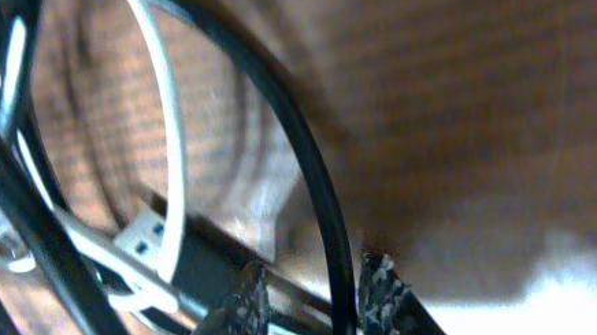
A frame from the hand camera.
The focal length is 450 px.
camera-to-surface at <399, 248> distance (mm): 91
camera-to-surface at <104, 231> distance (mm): 122
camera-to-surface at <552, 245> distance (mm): 79
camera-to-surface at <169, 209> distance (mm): 100
